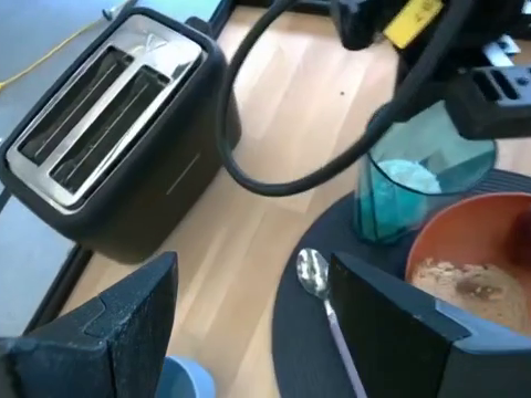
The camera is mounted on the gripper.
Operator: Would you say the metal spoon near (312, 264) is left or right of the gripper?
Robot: right
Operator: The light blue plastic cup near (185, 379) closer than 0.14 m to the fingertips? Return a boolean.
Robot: false
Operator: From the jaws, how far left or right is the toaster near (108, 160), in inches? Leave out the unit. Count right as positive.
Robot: -4.2
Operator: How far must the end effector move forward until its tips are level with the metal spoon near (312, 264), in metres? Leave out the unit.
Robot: 0.254
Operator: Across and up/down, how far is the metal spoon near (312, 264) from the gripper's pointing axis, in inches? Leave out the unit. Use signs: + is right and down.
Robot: [3.7, 5.7]
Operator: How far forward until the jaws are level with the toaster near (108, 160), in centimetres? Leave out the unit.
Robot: 21.1
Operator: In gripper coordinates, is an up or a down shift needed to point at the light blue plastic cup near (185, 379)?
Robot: down
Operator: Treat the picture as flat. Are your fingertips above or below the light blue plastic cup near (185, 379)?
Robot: above
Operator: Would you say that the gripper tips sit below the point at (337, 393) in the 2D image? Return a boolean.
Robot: false
